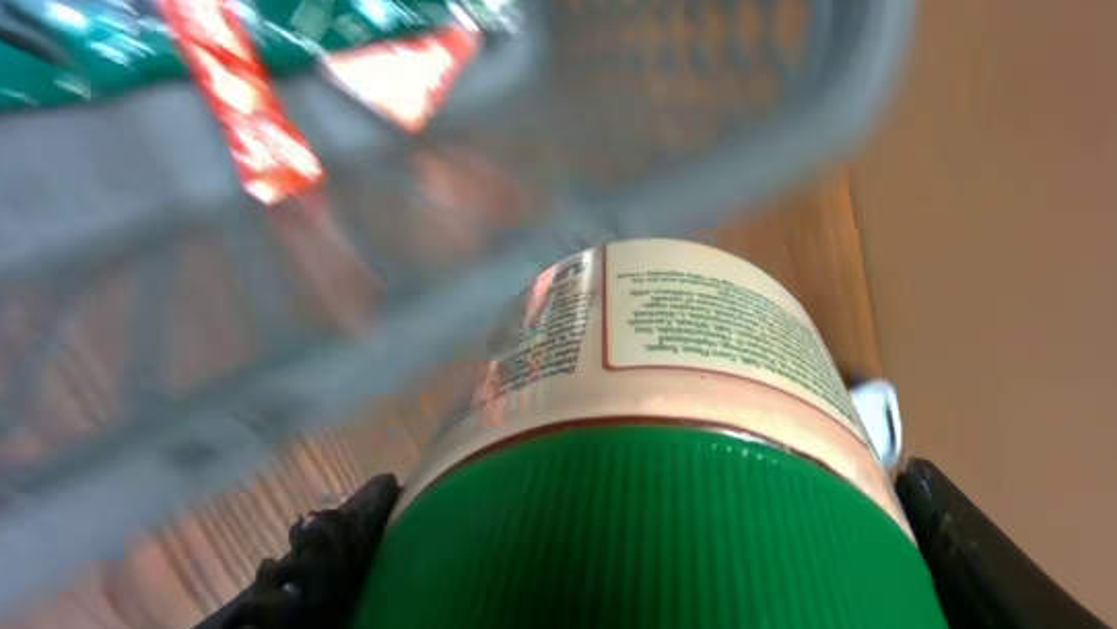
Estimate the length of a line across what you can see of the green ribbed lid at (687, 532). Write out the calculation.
Actual size ≈ 5.5 cm
Edges: (391, 531), (904, 534)
Apparent size = √((904 − 391)² + (534 − 531)²) = 513 px
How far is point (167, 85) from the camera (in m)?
0.33
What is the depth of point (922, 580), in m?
0.07
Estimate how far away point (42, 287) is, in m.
0.32
